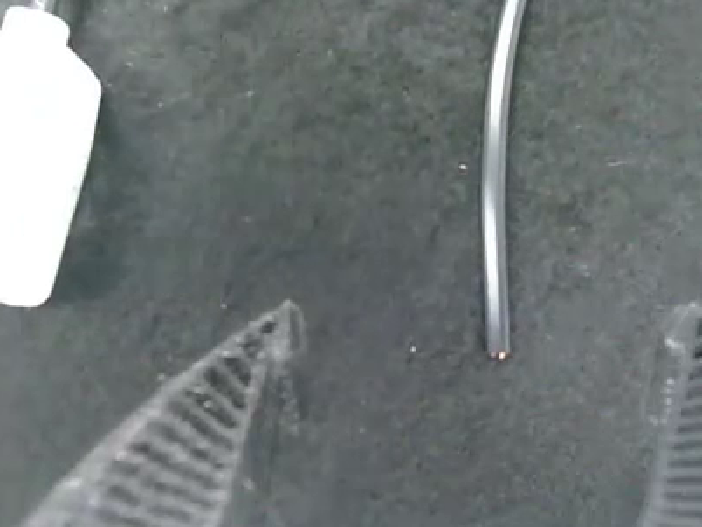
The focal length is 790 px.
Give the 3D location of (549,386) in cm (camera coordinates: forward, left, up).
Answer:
(15.6, -3.9, -2.4)

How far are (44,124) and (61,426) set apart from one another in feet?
0.190

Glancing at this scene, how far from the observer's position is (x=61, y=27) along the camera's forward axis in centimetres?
16.5

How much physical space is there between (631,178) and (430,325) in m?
0.051

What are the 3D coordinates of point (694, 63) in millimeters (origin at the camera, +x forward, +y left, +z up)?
(163, -72, 42)

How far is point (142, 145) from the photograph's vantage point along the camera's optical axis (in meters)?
0.163

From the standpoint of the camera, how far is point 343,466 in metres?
0.155

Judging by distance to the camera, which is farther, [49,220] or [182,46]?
[182,46]

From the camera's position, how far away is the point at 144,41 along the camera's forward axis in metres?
0.166

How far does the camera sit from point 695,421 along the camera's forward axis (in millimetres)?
91

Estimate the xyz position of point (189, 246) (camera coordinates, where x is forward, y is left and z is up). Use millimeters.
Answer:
(161, 32, 3)

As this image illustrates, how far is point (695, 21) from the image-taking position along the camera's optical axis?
0.539 feet

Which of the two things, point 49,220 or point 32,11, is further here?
point 32,11

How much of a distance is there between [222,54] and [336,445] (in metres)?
0.083

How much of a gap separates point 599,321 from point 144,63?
107mm

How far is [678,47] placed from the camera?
6.44 inches

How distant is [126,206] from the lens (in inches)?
6.37

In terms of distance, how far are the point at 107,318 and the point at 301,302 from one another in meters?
0.038

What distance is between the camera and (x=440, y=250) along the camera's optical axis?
16.0cm
